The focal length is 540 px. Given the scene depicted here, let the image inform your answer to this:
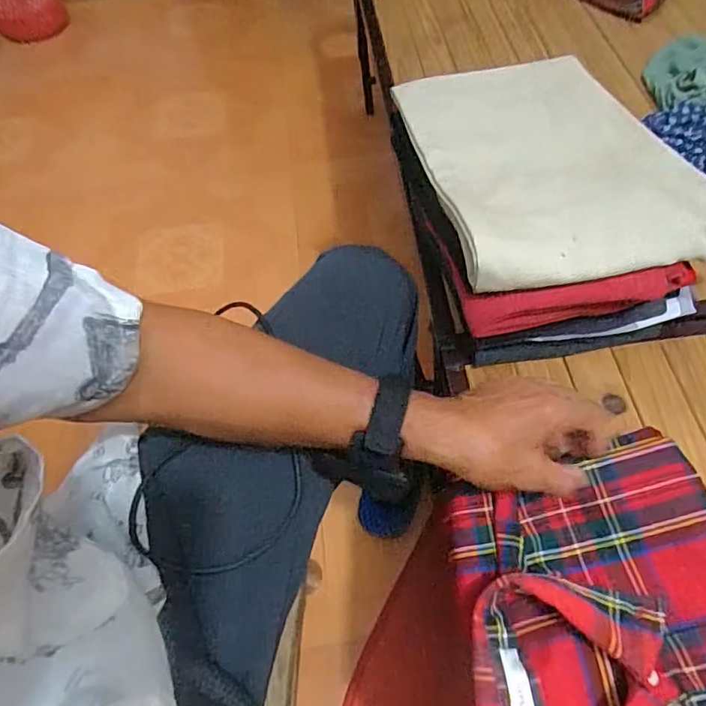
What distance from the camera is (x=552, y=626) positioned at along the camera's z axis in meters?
0.391

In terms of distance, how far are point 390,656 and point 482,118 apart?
706 mm

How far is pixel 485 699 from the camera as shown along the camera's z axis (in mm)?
353

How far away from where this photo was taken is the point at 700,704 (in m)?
0.352

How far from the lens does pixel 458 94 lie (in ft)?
1.928

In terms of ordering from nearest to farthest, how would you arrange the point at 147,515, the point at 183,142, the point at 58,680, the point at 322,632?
1. the point at 58,680
2. the point at 147,515
3. the point at 322,632
4. the point at 183,142

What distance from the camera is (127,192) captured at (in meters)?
1.509

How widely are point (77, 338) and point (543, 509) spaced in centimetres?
35.7

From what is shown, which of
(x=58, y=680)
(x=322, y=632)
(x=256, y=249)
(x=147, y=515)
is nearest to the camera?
(x=58, y=680)

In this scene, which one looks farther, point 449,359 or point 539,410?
point 449,359

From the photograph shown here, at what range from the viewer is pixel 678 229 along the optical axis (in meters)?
0.452

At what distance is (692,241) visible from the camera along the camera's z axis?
0.447 m

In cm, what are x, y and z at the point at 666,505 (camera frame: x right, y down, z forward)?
(24.5, 11.8, 40.8)

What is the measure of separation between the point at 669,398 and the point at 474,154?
1.001ft

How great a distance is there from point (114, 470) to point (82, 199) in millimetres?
1340

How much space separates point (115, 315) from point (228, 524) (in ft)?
0.626

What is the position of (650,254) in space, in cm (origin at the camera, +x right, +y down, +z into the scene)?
(25.7, -8.5, 44.2)

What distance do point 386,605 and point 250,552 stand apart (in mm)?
439

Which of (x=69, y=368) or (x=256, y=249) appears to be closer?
(x=69, y=368)

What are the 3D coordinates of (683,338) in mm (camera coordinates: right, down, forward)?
(333, -15, 516)

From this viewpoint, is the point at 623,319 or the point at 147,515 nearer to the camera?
the point at 147,515

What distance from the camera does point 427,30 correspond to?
93.4 centimetres

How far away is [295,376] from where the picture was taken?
0.373 meters
